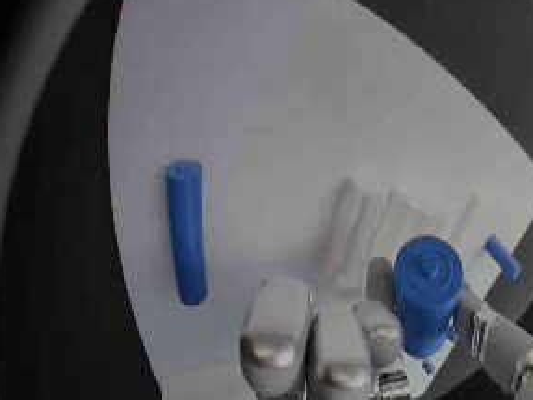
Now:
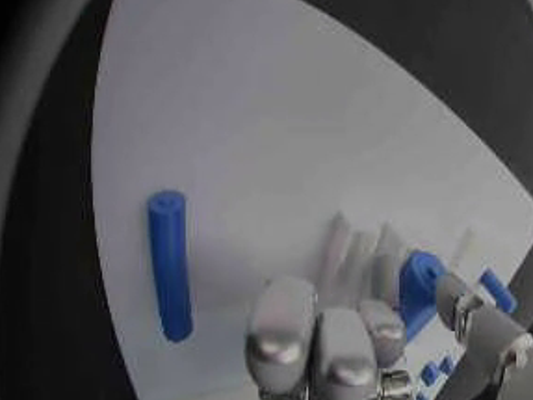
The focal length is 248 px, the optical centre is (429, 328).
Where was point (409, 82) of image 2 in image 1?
[415, 53]
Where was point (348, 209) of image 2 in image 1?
[357, 174]
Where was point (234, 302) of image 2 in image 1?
[247, 270]
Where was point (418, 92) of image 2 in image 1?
[424, 62]
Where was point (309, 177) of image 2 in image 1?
[319, 146]
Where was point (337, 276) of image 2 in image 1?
[346, 241]
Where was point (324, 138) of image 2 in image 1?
[334, 108]
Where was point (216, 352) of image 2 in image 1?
[229, 321]
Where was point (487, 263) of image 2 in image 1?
[491, 230]
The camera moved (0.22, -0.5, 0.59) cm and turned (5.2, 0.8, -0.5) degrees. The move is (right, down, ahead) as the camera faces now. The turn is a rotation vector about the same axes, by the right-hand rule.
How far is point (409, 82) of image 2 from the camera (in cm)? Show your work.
Same point in image 1: (415, 53)
Lens distortion: too large to triangulate
Depth by eye ≈ 9.3 cm
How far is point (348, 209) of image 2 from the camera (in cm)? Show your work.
Same point in image 1: (357, 174)
Lens distortion: too large to triangulate
Depth by eye ≈ 11.8 cm
